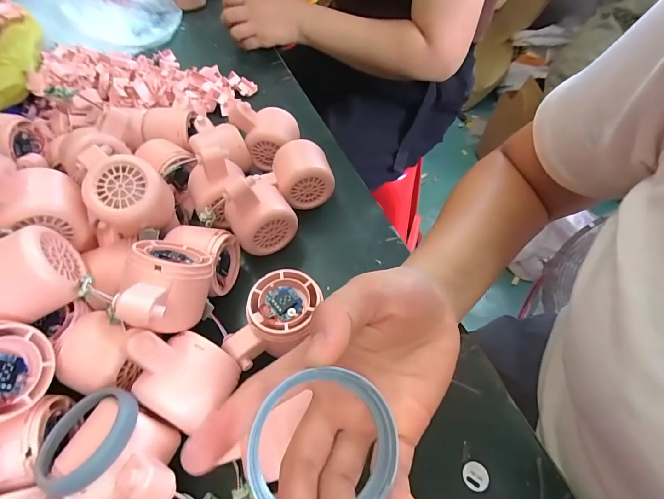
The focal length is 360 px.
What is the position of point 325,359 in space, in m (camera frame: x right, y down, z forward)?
(-0.003, 0.044, 0.147)

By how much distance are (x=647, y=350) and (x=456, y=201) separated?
0.177 m

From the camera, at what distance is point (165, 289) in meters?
0.238

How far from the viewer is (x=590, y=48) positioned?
117.4 cm

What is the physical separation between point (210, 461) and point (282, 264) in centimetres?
22.8

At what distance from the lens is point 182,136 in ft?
1.362

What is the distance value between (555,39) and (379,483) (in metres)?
2.042

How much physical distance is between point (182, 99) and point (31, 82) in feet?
0.596

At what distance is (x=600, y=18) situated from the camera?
1.115m

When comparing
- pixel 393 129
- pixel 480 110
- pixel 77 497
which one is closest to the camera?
pixel 77 497

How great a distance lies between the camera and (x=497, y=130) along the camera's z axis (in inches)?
58.62

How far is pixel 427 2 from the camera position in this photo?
51.1 centimetres

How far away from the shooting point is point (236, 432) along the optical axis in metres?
0.151

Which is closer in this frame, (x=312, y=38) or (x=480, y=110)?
(x=312, y=38)

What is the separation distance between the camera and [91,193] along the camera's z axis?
27.8 cm

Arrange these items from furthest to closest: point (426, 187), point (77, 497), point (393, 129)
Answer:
point (426, 187)
point (393, 129)
point (77, 497)

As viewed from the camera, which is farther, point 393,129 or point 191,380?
point 393,129

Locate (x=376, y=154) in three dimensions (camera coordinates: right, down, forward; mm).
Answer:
(80, -169, 649)

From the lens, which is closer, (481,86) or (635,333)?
(635,333)

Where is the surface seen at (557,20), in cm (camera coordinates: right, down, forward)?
(101.0, -102.4, 162.7)

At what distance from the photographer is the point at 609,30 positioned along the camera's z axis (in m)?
1.132

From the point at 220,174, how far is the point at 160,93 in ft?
0.755

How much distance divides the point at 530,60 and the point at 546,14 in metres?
0.184
